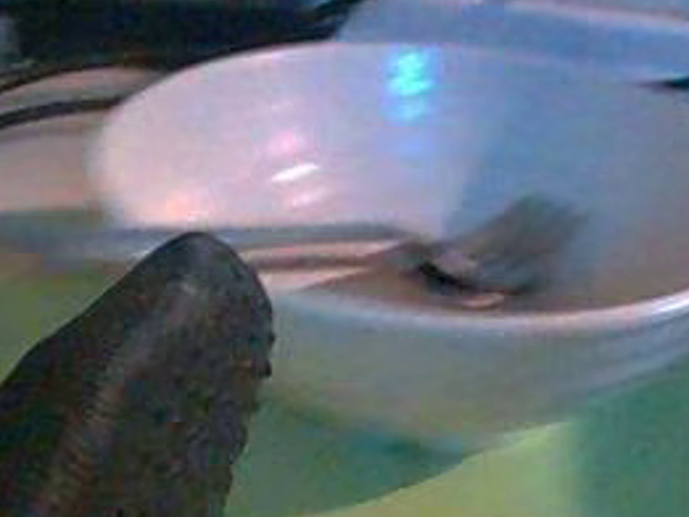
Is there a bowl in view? yep
